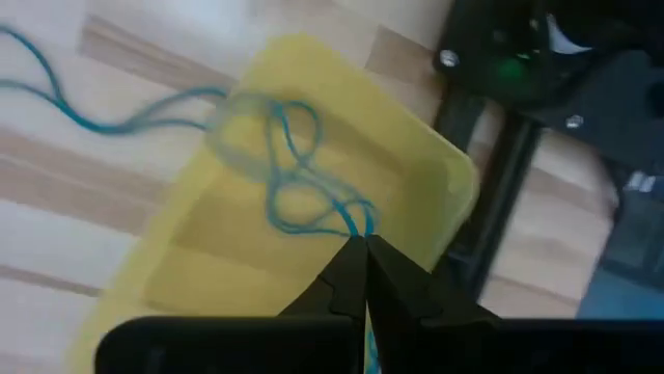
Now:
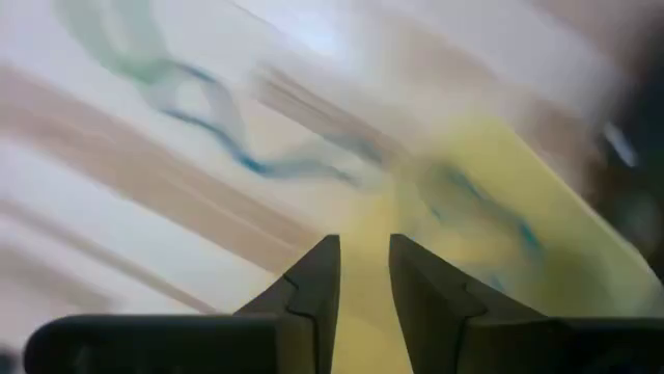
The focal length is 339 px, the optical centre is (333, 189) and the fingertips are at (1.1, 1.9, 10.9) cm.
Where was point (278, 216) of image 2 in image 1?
[135, 176]
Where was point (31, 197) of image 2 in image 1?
out of view
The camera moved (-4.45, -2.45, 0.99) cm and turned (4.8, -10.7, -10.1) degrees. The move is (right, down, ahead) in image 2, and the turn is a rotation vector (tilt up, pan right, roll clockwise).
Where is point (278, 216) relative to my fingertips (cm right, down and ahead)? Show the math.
Same point in image 1: (135, 176)
Lens distortion: small
With the camera's turn undone = (135, 176) rotated by (-4.8, 10.7, 10.1) degrees = (215, 178)
Parallax in x = 215 − 278 = -63 px
Pixels from centre = 215 − 333 = -118 px
Depth = (focal length × move right − pixels from centre × move ahead) ÷ parallax = (339 × (-4.45) − (-118) × 0.99) ÷ (-63) = (-1508.55 − (-116.82)) ÷ (-63) = -1391.73 ÷ (-63) = 22.1 cm
Right of the camera = (x − centre x) × depth ÷ focal length = (278 − 333) × 22.1 ÷ 339 = -3.6 cm
Down from the camera = (y − centre y) × depth ÷ focal length = (216 − 189) × 22.1 ÷ 339 = 1.8 cm
From the fingertips = (right, down, depth) − fingertips = (-3.6, 1.8, 22.1) − (1.1, 1.9, 10.9) = (-4.7, -0.1, 11.2) cm
Would the fingertips close on that exact spot? no
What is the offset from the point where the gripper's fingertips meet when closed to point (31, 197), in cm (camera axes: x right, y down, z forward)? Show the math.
Same point in image 1: out of view, so can't triangulate
Estimated depth ≈ 20.8 cm
Right of the camera ≈ -18.8 cm
Down from the camera ≈ 0.5 cm
From the fingertips = (right, down, depth) − fingertips = (-18.8, 0.5, 20.8) − (1.1, 1.9, 10.9) = (-19.9, -1.4, 9.9) cm
Would the fingertips close on that exact spot? no
